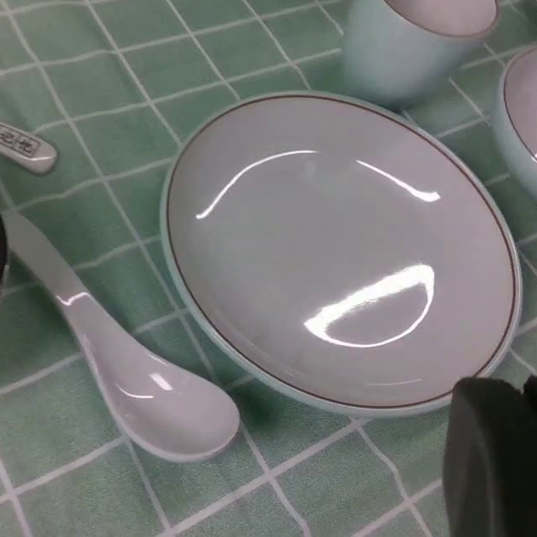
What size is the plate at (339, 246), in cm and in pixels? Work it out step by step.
True size ≈ 17.7 cm
Edges: (177, 160), (505, 351)
Size in the image = √((505 − 177)² + (351 − 160)²) = 380 px
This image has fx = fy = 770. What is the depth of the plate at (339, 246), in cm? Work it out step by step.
Depth = focal length × true size ÷ size in the image = 770 × 17.7 ÷ 380 = 35.9 cm
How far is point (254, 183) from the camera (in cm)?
39.0
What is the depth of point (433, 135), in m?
0.45
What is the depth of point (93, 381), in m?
0.32
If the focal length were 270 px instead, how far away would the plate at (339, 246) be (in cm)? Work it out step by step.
Depth = focal length × true size ÷ size in the image = 270 × 17.7 ÷ 380 = 12.6 cm
